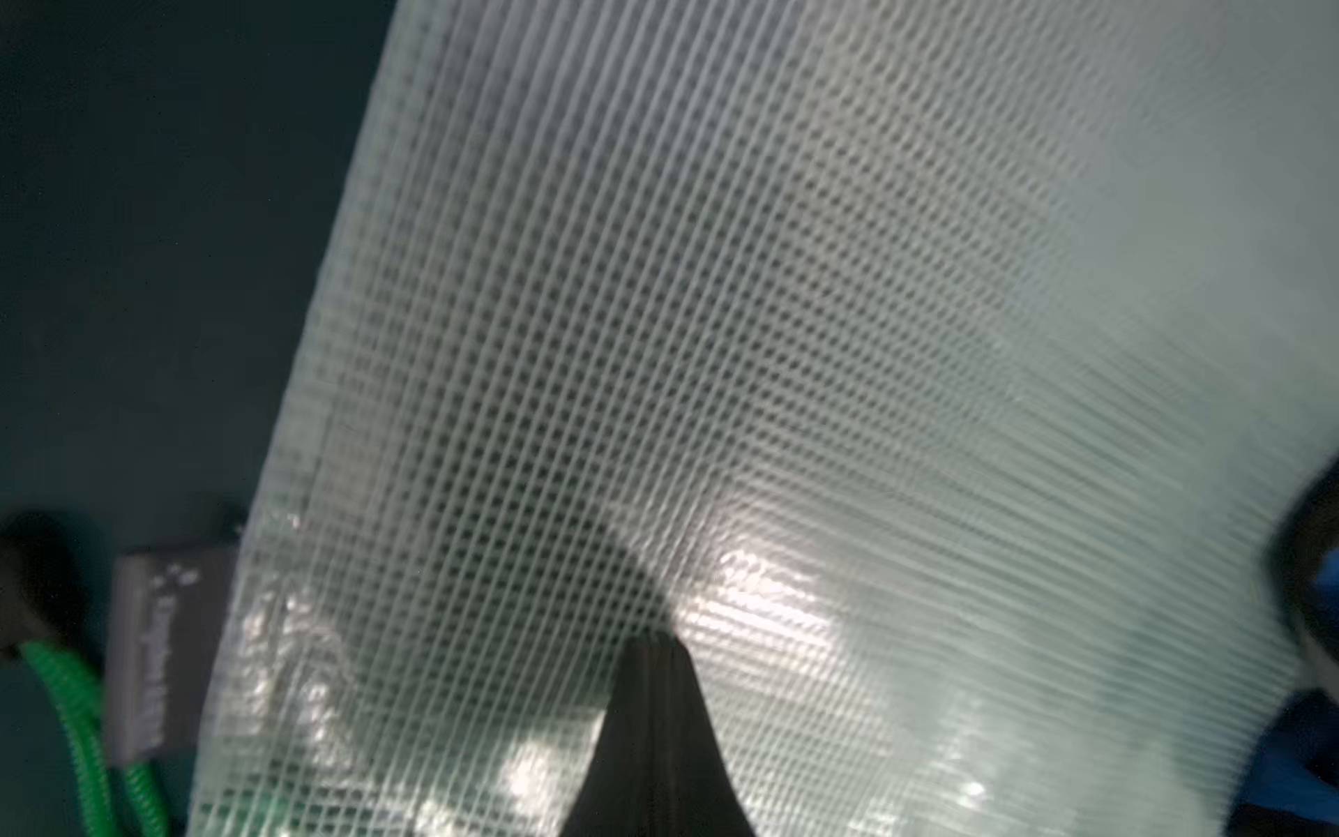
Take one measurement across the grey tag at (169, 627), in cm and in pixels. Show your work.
Real span ≈ 3.6 cm
Edges: (159, 754), (176, 545)
Apparent span = √((176 - 159)² + (754 - 545)²) = 210 px
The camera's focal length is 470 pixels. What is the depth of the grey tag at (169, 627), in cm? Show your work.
Distance = focal length · real span / apparent span = 470 · 3.6 / 210 = 8.1 cm
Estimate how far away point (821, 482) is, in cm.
9.4
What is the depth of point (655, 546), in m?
0.091
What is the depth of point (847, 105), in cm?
7.6
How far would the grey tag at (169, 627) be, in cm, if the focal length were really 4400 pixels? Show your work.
Distance = focal length · real span / apparent span = 4400 · 3.6 / 210 = 75.4 cm
